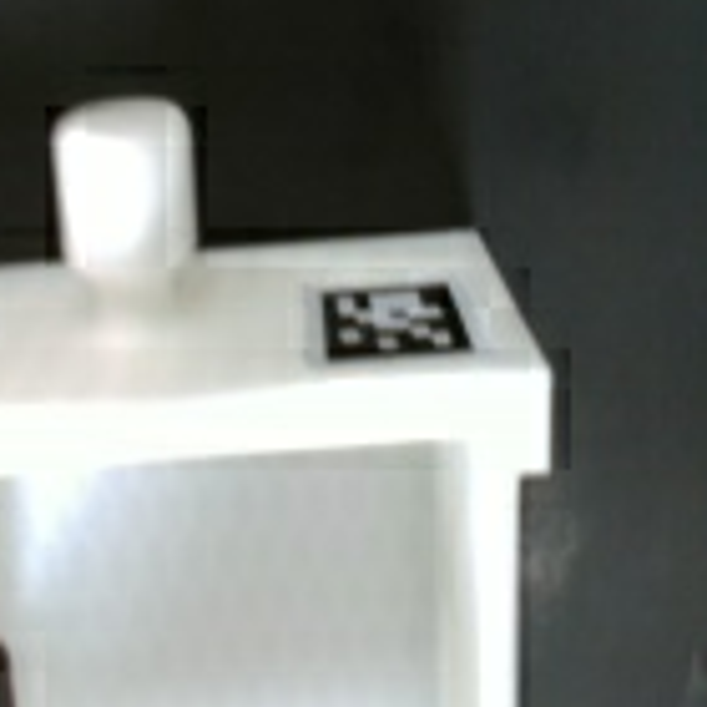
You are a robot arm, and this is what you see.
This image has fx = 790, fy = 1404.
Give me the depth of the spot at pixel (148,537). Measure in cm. 15.3 centimetres.
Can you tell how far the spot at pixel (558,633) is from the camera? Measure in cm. 16.5 centimetres.
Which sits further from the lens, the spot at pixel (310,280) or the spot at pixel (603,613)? The spot at pixel (603,613).
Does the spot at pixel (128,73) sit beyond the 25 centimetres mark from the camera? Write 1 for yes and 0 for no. 0
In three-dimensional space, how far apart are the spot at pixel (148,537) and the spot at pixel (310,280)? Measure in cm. 4.7 centimetres.
